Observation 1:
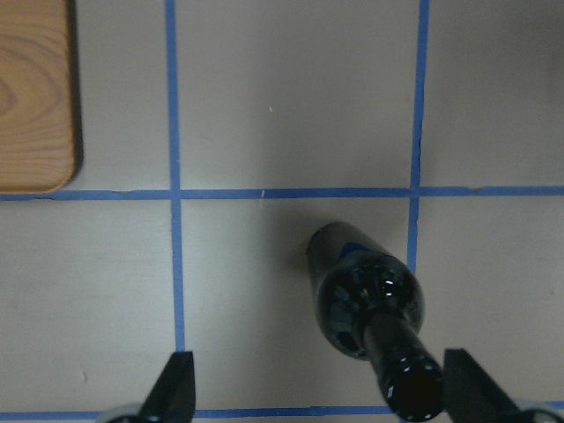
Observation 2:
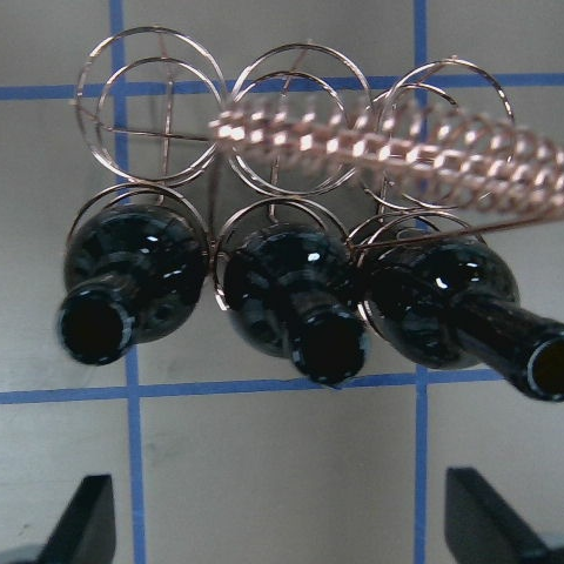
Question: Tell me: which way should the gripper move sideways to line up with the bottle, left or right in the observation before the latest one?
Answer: right

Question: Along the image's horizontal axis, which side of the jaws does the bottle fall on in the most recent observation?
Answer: left

